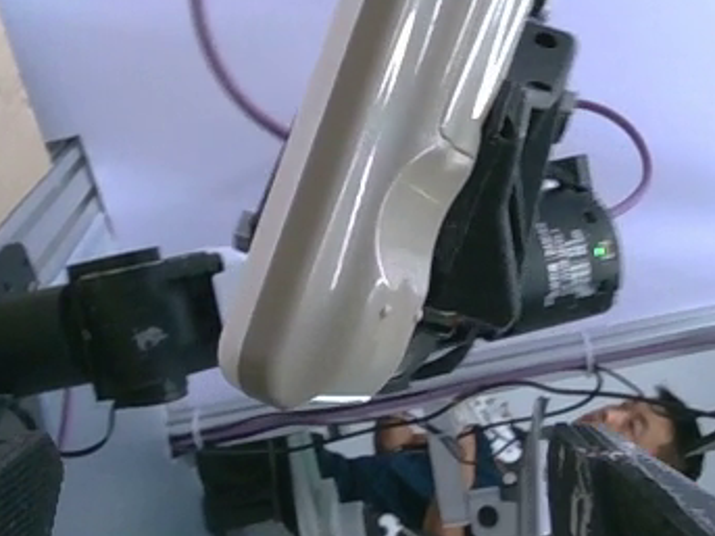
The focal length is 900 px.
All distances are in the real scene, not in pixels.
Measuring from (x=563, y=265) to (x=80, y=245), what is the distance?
0.507 meters

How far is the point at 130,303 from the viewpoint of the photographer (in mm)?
502

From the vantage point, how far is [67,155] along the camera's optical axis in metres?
0.771

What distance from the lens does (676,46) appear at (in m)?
0.762

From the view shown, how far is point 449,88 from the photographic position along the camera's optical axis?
152 mm

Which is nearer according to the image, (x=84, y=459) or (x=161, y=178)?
(x=84, y=459)

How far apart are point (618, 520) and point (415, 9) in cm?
8.5

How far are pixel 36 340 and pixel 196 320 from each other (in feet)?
0.313

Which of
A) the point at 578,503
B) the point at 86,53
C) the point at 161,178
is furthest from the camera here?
the point at 161,178

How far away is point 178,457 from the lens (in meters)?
0.890

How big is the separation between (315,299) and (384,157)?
26 mm

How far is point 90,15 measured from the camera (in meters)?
0.747

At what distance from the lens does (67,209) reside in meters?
0.742

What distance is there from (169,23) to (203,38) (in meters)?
0.030

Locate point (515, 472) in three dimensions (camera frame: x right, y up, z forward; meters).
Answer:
(0.162, -0.209, 0.912)

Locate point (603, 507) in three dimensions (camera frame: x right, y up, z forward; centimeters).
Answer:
(3.6, -3.6, 13.1)

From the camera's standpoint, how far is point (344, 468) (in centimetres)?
164.0

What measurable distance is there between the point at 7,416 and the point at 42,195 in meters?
0.217

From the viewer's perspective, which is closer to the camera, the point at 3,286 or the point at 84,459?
the point at 3,286

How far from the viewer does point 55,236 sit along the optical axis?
2.331ft

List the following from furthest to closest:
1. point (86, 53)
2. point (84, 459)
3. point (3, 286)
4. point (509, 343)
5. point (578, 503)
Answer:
point (509, 343)
point (86, 53)
point (84, 459)
point (3, 286)
point (578, 503)

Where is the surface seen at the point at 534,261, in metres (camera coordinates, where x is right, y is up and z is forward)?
(0.066, 0.002, 0.334)

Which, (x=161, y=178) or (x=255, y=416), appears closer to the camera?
(x=161, y=178)
